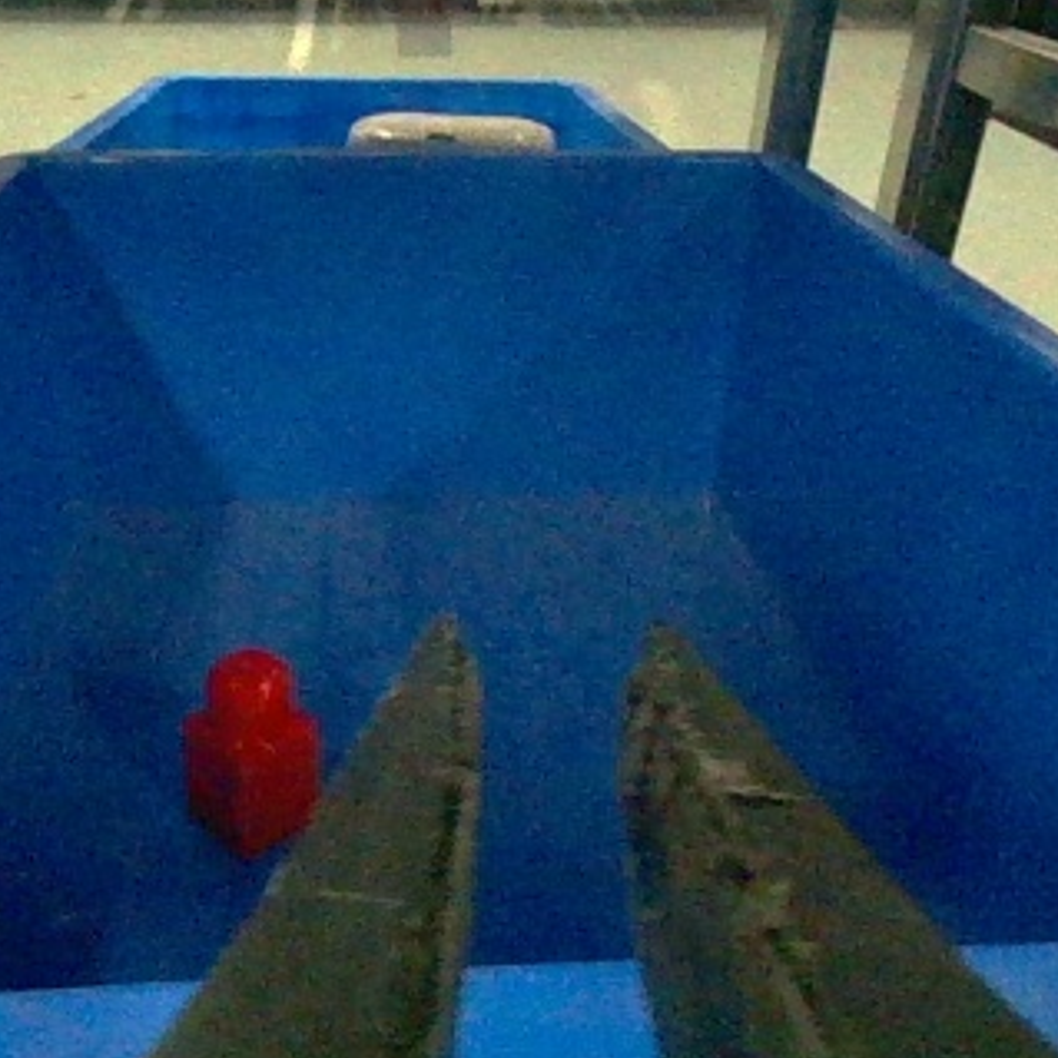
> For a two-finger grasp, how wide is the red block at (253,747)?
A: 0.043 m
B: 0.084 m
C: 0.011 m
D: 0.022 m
A: 0.043 m
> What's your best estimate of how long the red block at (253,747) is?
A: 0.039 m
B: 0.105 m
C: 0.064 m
C: 0.064 m
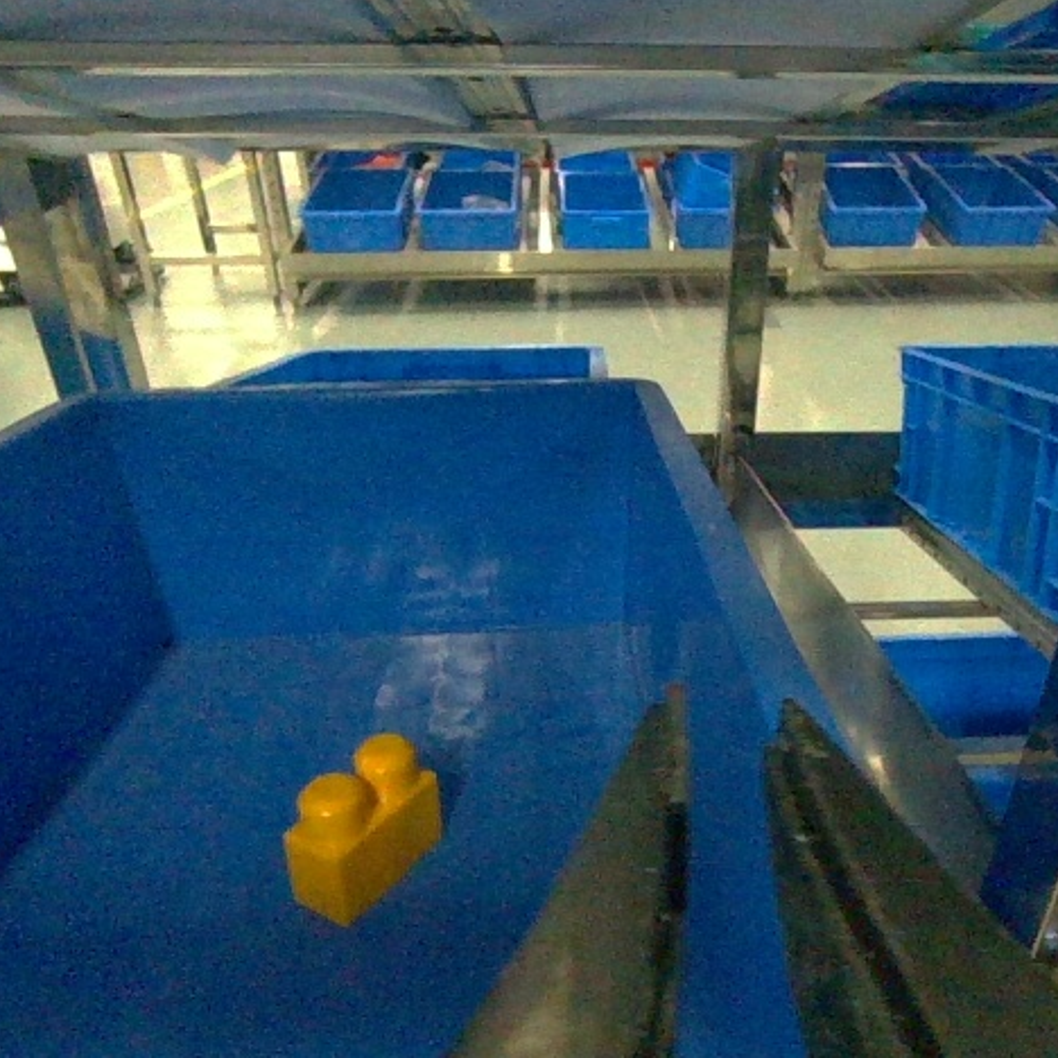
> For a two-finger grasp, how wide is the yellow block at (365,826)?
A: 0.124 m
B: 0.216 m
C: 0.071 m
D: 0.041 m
C: 0.071 m
